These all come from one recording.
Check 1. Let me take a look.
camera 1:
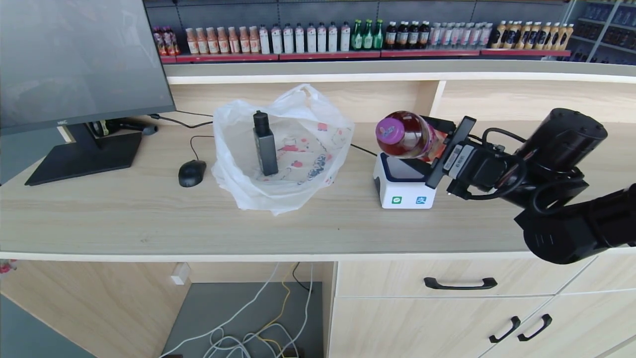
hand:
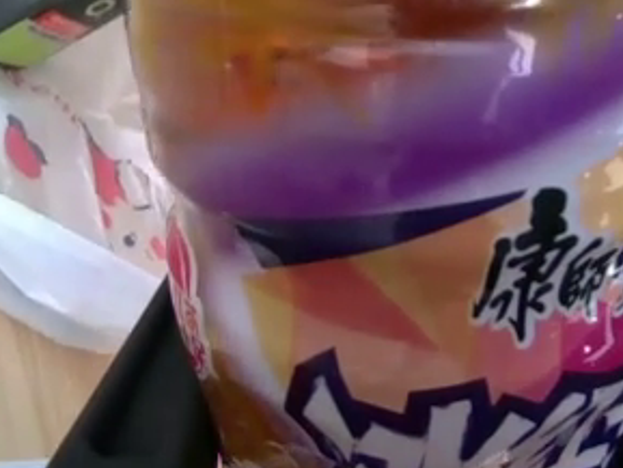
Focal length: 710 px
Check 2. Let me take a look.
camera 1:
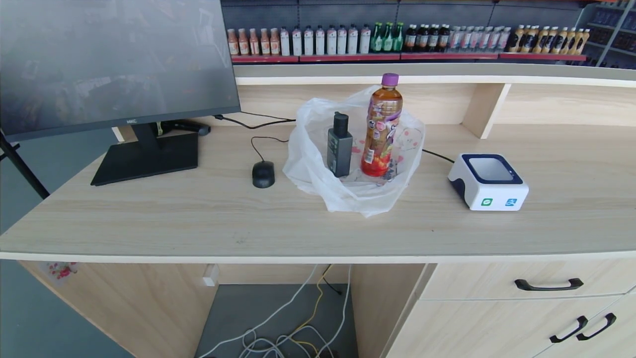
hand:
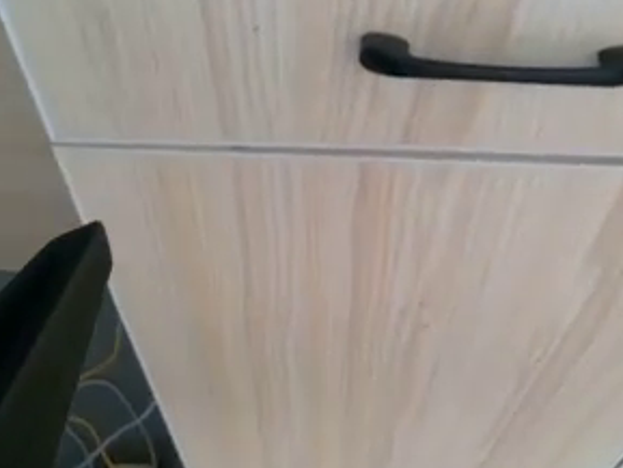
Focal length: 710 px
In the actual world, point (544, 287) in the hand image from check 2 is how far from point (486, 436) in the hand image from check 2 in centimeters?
about 29.4cm
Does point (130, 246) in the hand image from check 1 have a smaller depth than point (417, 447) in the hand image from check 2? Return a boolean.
true
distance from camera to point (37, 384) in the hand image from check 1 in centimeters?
about 27.3cm
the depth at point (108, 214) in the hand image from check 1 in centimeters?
about 40.1cm
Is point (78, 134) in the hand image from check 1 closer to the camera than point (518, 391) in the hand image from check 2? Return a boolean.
true
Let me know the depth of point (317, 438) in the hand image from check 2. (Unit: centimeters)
about 69.8cm
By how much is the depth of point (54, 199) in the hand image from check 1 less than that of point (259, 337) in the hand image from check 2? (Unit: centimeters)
15.9cm
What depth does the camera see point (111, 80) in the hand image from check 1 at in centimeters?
about 47.4cm
